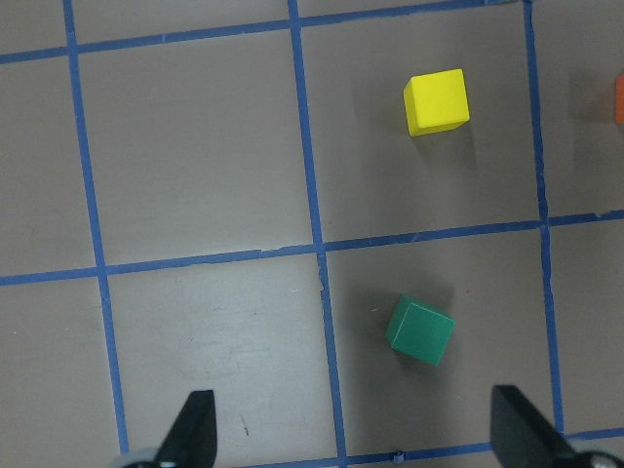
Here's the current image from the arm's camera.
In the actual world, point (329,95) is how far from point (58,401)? Measured point to point, point (329,95) and point (58,401) are 448 mm apart.
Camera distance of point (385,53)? The scene depth at point (385,53) is 476 mm.
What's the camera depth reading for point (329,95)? The depth of point (329,95) is 479 mm.
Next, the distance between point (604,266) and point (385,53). distance from point (604,266) to point (385,53) is roughly 328 mm
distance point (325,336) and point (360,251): As the crow flies, point (325,336) to point (360,251) is 101 mm.
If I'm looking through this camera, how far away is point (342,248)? Point (342,248) lies at roughly 487 mm from the camera.
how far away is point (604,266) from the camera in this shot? The z-distance from the camera to point (604,266) is 485 mm.
